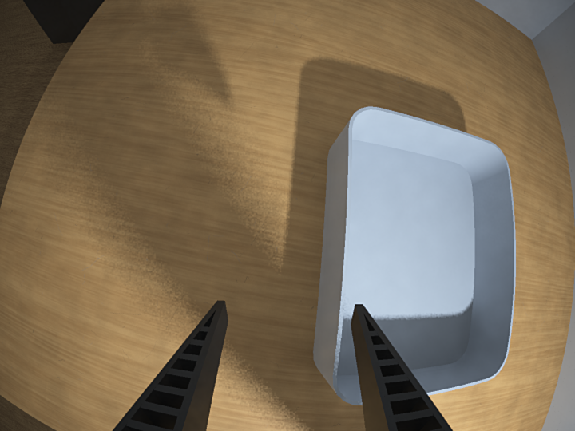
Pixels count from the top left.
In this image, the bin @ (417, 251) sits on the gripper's right.
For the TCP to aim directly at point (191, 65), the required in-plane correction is 15 cm left and 17 cm up.
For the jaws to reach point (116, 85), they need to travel 27 cm left, 15 cm up and 27 cm forward.
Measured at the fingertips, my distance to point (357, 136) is 27 cm.
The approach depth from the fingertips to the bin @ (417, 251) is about 18 cm.
